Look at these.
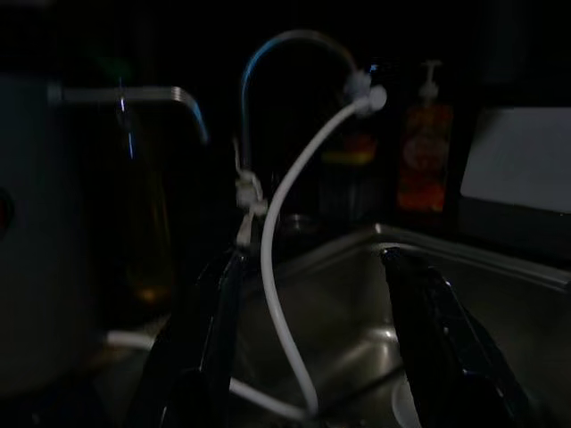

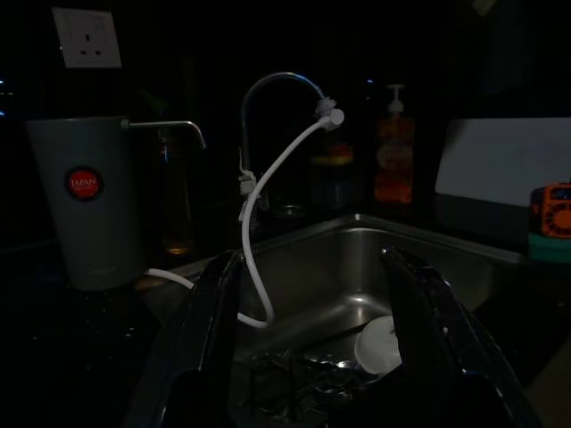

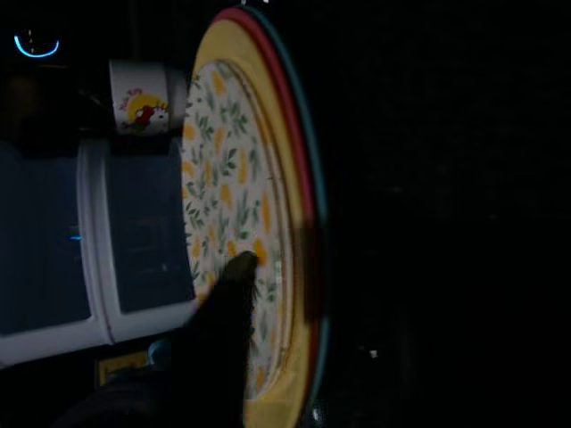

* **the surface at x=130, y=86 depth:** 0.39 metres
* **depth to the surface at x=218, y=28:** 0.14 metres
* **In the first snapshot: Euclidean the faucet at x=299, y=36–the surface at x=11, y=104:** 0.34 metres
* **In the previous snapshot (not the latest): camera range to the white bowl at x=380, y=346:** 0.65 metres
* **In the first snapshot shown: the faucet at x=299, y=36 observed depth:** 0.46 metres
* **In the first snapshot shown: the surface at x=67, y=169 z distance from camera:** 0.28 metres
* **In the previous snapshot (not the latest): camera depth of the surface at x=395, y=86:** 0.80 metres
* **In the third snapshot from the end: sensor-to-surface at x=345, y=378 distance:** 0.58 metres
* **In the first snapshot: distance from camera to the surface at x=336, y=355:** 0.60 metres
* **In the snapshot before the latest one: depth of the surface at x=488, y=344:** 0.07 metres
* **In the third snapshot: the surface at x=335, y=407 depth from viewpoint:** 0.15 metres
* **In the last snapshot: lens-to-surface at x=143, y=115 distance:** 0.41 metres
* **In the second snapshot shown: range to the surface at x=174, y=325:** 0.07 metres
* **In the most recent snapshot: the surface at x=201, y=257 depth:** 0.24 metres
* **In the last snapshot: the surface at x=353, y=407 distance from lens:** 0.14 metres
